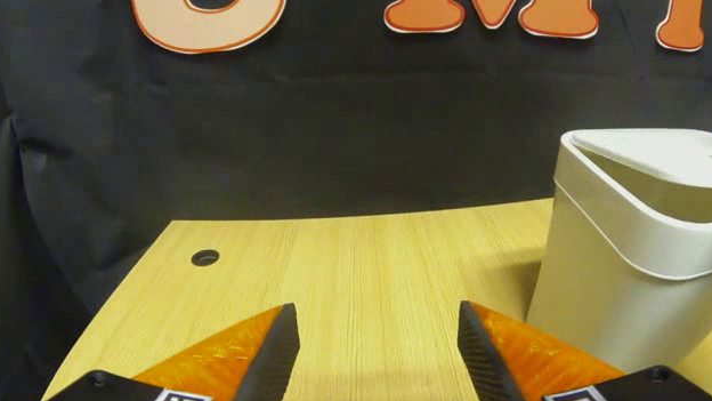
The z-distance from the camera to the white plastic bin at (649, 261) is 18.1 cm.
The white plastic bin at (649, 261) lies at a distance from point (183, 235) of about 73.1 cm.
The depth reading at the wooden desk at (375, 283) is 58.6 cm.
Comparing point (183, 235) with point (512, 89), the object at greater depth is point (183, 235).
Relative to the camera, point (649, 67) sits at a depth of 47.4 cm.
